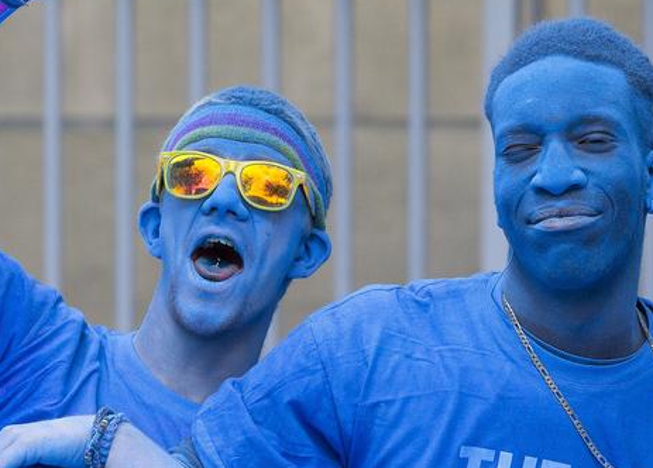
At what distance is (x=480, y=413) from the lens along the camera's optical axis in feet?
16.6

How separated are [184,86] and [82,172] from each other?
0.44m

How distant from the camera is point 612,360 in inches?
205

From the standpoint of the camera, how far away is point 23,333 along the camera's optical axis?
17.8ft

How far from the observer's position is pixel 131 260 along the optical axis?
8838 mm

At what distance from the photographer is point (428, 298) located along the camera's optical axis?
5.30m

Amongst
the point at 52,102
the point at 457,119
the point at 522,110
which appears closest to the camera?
the point at 522,110

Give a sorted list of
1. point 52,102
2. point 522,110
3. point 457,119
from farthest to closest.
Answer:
point 457,119
point 52,102
point 522,110

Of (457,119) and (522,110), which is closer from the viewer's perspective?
(522,110)

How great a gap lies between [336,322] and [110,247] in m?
5.87

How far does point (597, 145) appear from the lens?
16.4 feet

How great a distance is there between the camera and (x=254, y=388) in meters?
5.07

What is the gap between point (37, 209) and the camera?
11.1m

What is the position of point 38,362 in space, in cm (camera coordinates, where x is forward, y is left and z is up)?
(540, 44, -20)

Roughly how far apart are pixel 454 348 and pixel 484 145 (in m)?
3.29

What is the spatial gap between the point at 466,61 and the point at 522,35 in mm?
5656

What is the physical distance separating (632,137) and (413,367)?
0.46 metres

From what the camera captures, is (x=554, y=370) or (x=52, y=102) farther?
(x=52, y=102)

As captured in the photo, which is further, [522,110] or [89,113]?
[89,113]

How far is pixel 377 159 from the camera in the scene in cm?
1103

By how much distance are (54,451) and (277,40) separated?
380cm

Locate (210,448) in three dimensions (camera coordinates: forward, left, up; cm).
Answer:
(504, 16, -31)

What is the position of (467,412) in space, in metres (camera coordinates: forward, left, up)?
(5.05, -0.20, -0.25)
